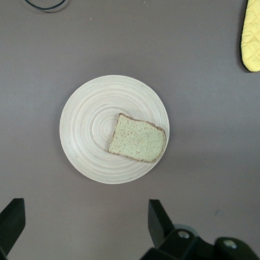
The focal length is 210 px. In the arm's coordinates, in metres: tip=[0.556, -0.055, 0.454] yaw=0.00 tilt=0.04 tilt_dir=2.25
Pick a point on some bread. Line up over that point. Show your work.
Bread: at (136, 138)
Spot straight below the gripper: (101, 145)
Offset right in the picture ≈ 0.099 m
Offset up in the picture ≈ 0.020 m
Picture right, in the arm's axes = (cos(yaw), sin(yaw)) = (cos(0.00), sin(0.00)) = (1.000, 0.000)
Picture up, in the arm's axes = (-sin(yaw), cos(yaw)) = (0.000, 1.000)
Move = offset right * picture right + offset up * picture up = 0.099 * (1.000, 0.000) + 0.020 * (0.000, 1.000) = (0.099, 0.020) m
Goal = tip + move = (0.556, -0.055) + (0.099, 0.020) = (0.655, -0.035) m
Distance to move = sqrt(0.099^2 + 0.020^2) = 0.101 m
Lined up before the move (within 0.02 m)? 0.101 >= 0.02, so no
